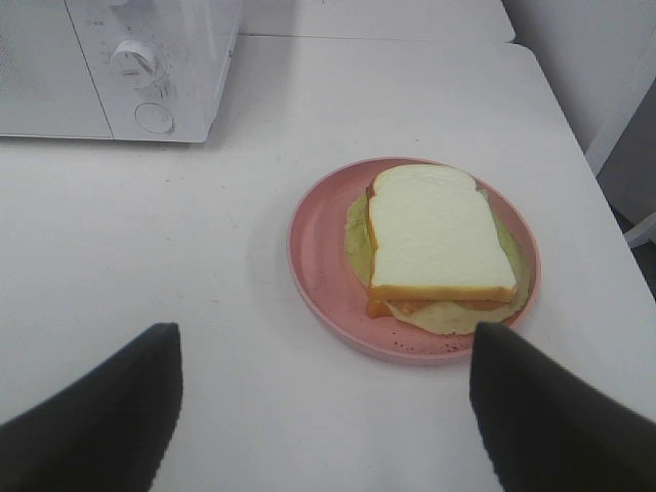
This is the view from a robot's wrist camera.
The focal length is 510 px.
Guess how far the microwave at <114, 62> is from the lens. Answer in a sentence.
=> The microwave at <114, 62> lies at roughly 43.5 cm from the camera.
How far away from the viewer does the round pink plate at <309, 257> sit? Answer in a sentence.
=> The z-distance from the camera to the round pink plate at <309, 257> is 44.3 cm.
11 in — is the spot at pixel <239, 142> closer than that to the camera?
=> no
